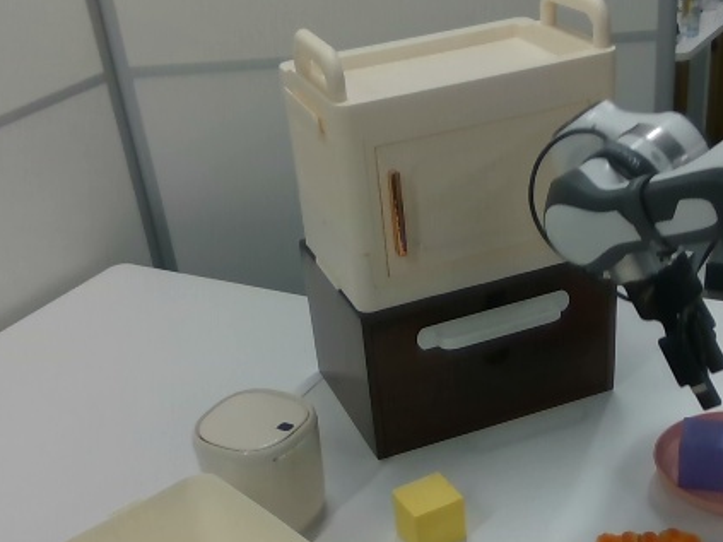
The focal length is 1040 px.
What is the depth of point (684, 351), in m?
1.105
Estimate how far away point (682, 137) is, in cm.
99.5
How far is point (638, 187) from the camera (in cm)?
90.5
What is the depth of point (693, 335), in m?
1.141
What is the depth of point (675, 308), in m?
1.122
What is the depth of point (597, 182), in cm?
96.6
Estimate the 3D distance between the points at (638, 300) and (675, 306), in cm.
4.1
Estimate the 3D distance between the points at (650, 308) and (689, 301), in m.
0.042
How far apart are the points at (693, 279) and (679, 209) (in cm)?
26.6
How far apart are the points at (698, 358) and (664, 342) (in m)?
0.049
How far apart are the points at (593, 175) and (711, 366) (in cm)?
35.3
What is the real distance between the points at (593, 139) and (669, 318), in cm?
21.2
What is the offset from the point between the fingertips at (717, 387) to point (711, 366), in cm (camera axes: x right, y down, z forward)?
0.5, -2.4, 3.7
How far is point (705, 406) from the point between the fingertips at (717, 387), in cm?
5.7
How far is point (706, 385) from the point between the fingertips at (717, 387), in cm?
6.1
